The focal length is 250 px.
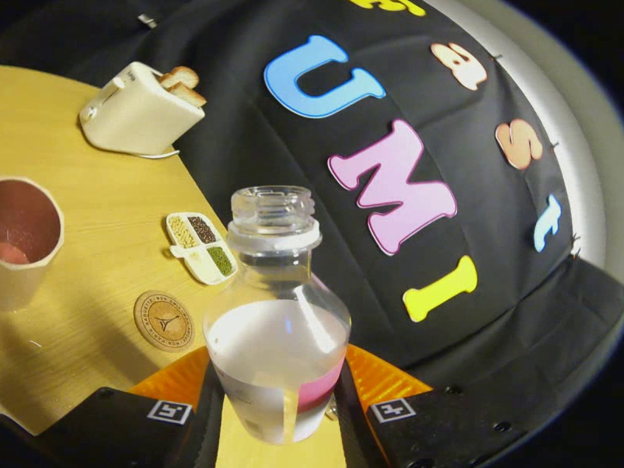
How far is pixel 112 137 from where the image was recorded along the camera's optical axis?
0.296 meters

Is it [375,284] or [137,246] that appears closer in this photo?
[137,246]

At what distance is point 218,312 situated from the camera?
9.3 centimetres

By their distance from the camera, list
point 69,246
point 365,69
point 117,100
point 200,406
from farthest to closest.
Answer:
1. point 365,69
2. point 117,100
3. point 69,246
4. point 200,406

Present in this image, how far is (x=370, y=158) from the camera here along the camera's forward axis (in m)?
0.662

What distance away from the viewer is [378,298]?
75.7 centimetres

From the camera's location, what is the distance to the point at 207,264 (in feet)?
1.348

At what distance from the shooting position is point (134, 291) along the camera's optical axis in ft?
0.820

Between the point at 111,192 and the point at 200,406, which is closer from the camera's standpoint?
the point at 200,406

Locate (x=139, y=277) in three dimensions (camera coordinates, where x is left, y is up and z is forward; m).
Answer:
(0.223, -0.066, 0.273)

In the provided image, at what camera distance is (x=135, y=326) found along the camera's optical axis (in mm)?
217

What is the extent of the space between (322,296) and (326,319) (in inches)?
0.42

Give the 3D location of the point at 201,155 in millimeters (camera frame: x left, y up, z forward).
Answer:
(310, 261, 651)

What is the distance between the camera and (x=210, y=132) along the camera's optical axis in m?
0.636

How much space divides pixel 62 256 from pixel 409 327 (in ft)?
3.069

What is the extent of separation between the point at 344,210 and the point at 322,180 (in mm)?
110

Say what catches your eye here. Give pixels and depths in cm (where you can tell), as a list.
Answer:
- table (105,204): 28.7 cm
- coaster (164,321): 25.5 cm
- beige cup (12,239)
- toaster (136,111): 28.4 cm
- clear bottle (276,313)
- little pink juice (320,392): 9.4 cm

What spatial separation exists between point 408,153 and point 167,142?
618 millimetres
